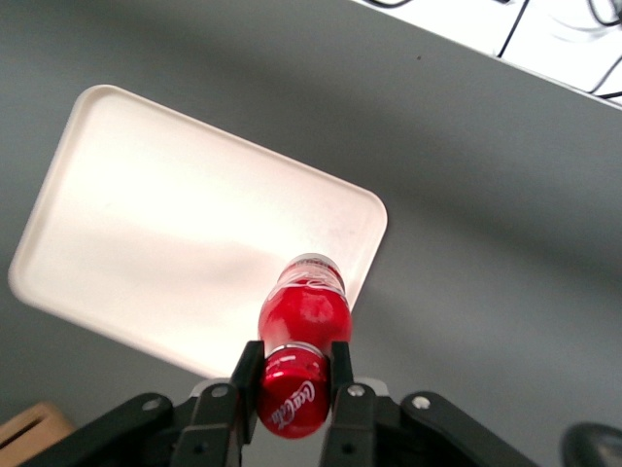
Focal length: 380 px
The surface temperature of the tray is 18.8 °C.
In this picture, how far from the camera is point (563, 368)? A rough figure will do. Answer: 45 centimeters
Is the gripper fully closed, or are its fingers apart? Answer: The gripper is partly open, with its fingers apart.
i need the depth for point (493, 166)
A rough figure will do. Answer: 44 centimeters
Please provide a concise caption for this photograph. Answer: A robotic gripper and a red drink bottle are seen above a pale rectangular tray on a grey surface.
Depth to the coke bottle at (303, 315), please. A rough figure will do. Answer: 16 centimeters
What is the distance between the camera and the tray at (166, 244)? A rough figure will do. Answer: 43 centimeters
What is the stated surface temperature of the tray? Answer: 18.8 °C
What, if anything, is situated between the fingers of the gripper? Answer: A red bottle with white lettering is situated between the fingers.
